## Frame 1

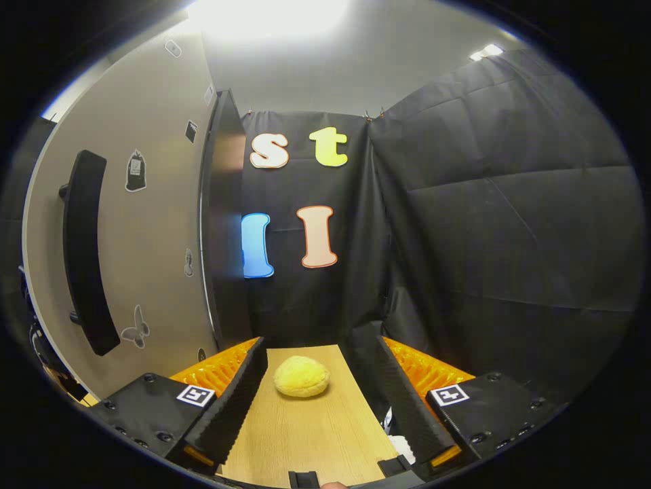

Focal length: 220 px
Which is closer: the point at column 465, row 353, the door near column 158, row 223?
The door near column 158, row 223 sits closer.
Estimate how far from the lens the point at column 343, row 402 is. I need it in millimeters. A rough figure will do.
Depth: 390 millimeters.
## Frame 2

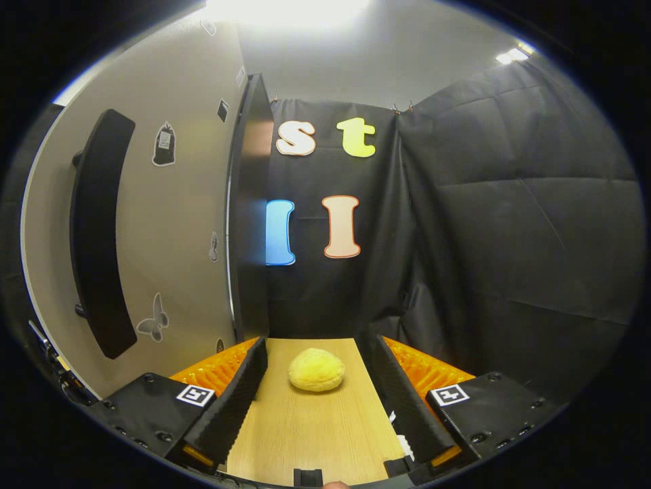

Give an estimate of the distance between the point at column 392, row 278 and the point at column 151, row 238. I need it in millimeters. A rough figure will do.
About 737 millimeters, straight-line.
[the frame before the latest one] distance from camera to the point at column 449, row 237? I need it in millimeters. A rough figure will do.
508 millimeters from the camera.
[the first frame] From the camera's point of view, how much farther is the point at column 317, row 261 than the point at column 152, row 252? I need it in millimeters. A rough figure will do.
by 622 millimeters
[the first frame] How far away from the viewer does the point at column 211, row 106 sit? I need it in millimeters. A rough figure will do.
I'd say 295 millimeters.
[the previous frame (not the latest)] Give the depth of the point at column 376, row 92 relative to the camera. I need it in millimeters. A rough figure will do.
Roughly 936 millimeters.
